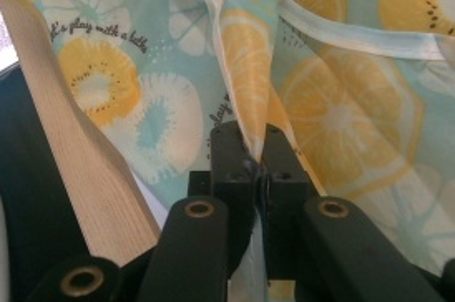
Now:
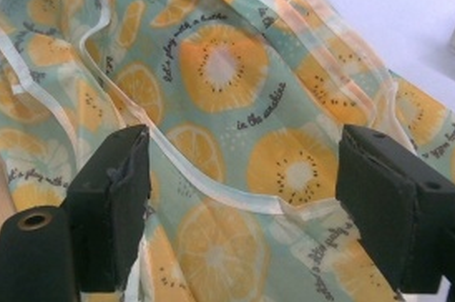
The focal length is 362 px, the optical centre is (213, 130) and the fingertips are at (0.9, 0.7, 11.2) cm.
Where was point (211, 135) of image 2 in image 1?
out of view
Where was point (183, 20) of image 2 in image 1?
out of view
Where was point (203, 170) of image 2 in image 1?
[316, 11]
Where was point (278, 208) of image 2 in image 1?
[434, 50]
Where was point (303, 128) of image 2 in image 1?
out of view
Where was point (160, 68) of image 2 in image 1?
out of view
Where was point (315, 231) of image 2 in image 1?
out of view
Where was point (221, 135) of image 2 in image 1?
out of view
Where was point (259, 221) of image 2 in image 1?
[403, 68]
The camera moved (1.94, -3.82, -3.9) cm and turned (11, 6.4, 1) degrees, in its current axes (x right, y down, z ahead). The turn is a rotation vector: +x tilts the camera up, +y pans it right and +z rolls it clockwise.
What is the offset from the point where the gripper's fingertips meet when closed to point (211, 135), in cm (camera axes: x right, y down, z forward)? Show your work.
In image 1: out of view, so can't triangulate
Depth by eye ≈ 17.8 cm
Right of the camera = (x − centre x) × depth / focal length = (211 − 213) × 17.8 / 362 = -0.1 cm
Down from the camera = (y − centre y) × depth / focal length = (135 − 130) × 17.8 / 362 = 0.2 cm
From the fingertips = (right, down, depth) − fingertips = (-0.1, 0.2, 17.8) − (0.9, 0.7, 11.2) = (-1.0, -0.5, 6.6) cm
Between the fingers? no
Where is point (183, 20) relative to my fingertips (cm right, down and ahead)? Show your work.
In image 1: out of view, so can't triangulate
Depth by eye ≈ 19.5 cm
Right of the camera = (x − centre x) × depth / focal length = (183 − 213) × 19.5 / 362 = -1.6 cm
Down from the camera = (y − centre y) × depth / focal length = (20 − 130) × 19.5 / 362 = -5.9 cm
From the fingertips = (right, down, depth) − fingertips = (-1.6, -5.9, 19.5) − (0.9, 0.7, 11.2) = (-2.5, -6.6, 8.3) cm
Between the fingers? no
